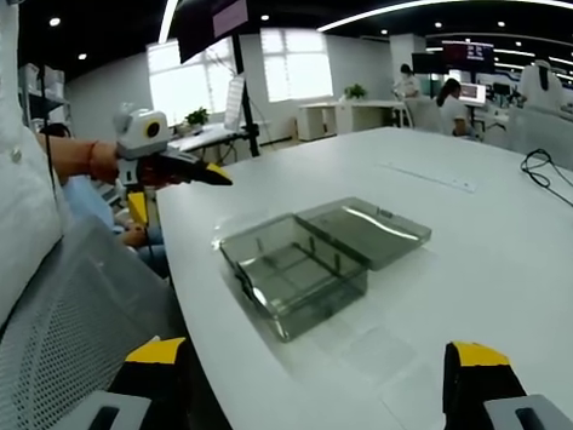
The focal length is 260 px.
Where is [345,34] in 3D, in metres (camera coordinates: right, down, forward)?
(1.299, -4.525, 5.096)

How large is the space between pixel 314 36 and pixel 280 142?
106.52 inches

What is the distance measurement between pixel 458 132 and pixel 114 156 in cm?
242.6

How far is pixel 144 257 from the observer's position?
938mm

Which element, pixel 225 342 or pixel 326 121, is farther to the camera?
pixel 326 121

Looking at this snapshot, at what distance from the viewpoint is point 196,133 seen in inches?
110.26

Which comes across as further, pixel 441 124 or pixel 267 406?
pixel 441 124

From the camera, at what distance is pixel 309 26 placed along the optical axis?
4.753 metres

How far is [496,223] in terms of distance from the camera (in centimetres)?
32.9

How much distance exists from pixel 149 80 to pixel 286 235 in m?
5.208

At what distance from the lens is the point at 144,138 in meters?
0.314

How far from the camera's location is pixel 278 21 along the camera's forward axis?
4455 millimetres

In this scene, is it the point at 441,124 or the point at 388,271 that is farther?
the point at 441,124

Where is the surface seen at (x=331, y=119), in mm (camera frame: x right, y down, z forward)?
(854, -1928, 4829)

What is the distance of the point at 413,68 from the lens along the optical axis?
3.112 meters

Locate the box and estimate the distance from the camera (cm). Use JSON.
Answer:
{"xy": [294, 268], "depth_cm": 33.0}

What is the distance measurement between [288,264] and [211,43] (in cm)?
103.0

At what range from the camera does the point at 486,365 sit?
61mm
